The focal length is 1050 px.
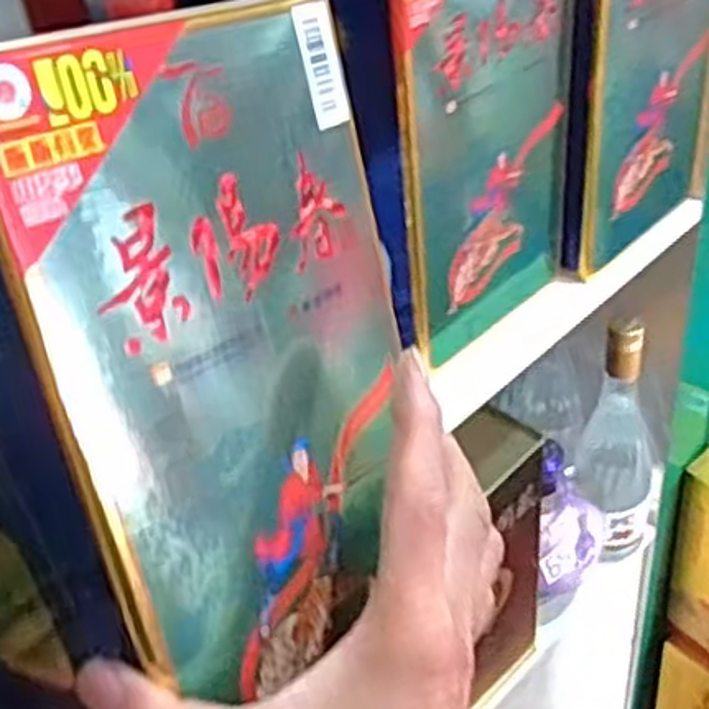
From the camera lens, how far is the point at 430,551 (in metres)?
0.347

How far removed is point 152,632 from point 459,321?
37.3 cm

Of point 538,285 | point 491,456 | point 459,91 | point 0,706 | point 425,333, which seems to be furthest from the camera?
point 491,456

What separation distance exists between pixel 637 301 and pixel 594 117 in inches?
9.71

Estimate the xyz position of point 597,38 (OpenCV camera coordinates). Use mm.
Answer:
(144, -187, 604)

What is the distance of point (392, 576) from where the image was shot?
0.346m

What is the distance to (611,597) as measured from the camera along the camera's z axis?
3.884 feet

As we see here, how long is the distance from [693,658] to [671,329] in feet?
1.615

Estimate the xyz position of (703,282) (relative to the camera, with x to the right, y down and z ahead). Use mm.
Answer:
(307, -64, 890)

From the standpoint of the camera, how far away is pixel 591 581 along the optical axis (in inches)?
45.80

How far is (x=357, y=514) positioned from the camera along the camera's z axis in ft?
1.264

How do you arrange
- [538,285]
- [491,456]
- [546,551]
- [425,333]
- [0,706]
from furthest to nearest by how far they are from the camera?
1. [546,551]
2. [491,456]
3. [538,285]
4. [425,333]
5. [0,706]

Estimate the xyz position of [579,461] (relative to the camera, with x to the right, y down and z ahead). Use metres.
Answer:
(0.215, 0.102, 0.976)

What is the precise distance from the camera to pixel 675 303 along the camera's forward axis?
2.785 feet

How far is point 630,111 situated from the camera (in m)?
0.658

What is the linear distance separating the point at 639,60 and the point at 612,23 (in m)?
0.046

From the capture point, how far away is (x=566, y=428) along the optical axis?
3.271ft

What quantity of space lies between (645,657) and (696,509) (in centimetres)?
25.0

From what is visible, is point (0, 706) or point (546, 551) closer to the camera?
point (0, 706)

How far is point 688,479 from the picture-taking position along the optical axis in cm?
102.7

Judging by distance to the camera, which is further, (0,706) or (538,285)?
(538,285)

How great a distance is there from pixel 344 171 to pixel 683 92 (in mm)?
411

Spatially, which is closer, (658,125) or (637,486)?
(658,125)
